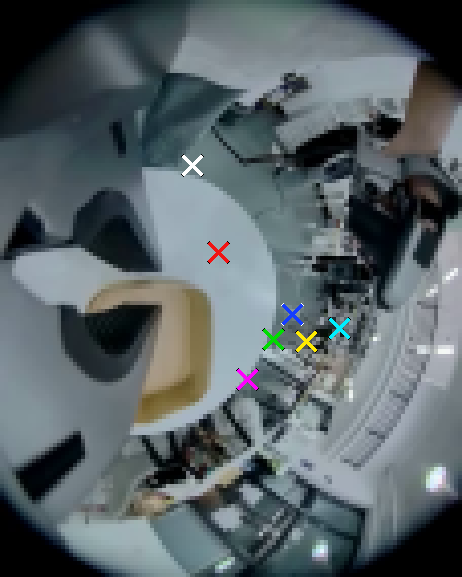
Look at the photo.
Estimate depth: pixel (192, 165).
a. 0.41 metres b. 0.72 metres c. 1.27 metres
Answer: b
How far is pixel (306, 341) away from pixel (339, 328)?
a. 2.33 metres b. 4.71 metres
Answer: a
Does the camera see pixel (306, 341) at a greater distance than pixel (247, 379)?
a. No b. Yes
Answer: b
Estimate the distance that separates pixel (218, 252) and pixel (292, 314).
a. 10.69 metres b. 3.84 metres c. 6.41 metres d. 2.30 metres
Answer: d
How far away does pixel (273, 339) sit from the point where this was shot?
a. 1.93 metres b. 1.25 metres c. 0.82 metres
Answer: a
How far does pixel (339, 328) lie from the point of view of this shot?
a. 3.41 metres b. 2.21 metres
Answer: a
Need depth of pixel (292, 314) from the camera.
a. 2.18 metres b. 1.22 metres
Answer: a
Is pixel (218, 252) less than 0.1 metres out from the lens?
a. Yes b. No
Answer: b
